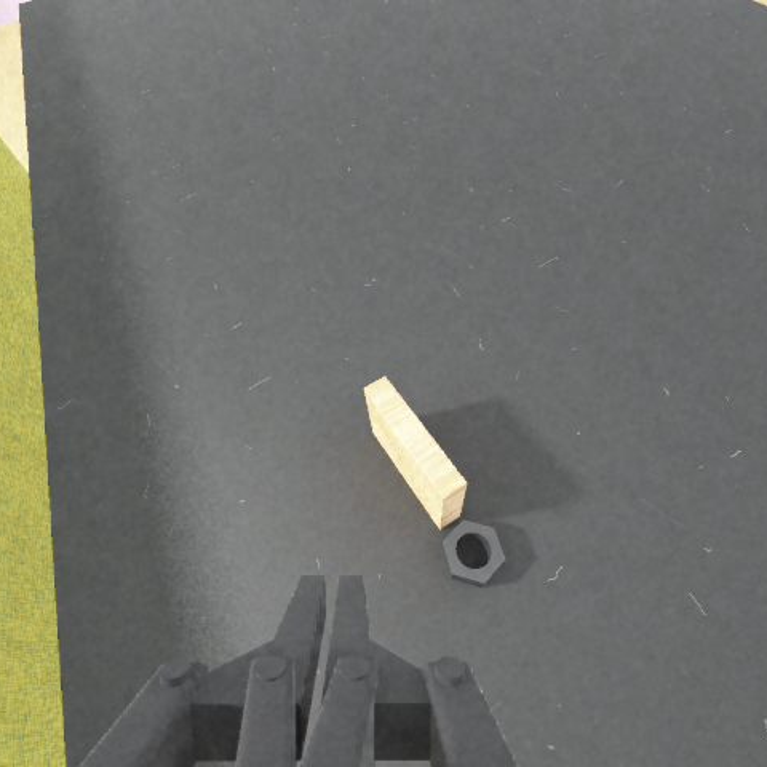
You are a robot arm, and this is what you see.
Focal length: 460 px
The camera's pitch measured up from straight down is 32 degrees.
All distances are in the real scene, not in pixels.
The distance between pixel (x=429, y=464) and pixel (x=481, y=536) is 7.5 centimetres.
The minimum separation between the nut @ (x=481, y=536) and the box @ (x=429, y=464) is 0.7 centimetres.
